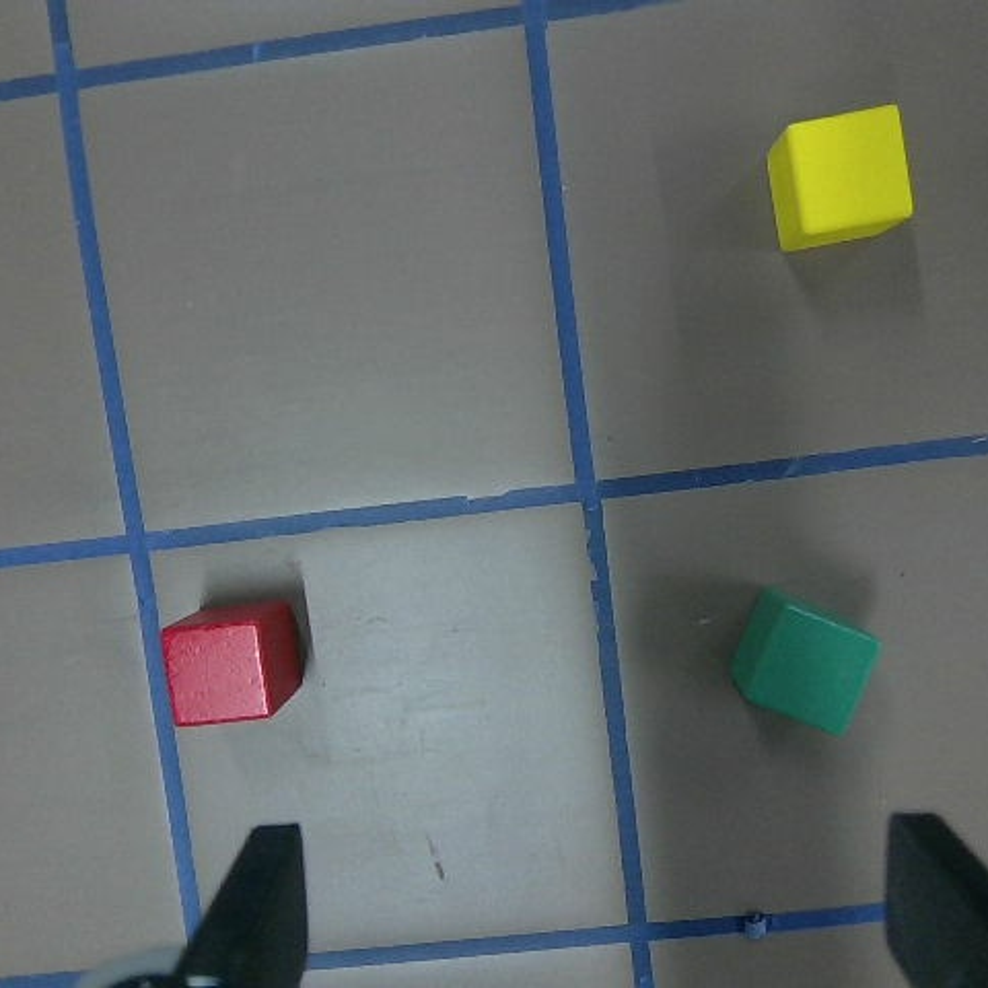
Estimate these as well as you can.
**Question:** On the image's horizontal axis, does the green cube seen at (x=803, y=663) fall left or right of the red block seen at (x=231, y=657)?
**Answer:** right

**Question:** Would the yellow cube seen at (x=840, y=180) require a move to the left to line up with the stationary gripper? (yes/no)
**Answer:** yes

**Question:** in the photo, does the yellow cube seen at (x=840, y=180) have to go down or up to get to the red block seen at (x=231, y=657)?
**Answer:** down

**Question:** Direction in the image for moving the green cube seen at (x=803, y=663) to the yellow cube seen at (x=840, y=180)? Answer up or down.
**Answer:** up

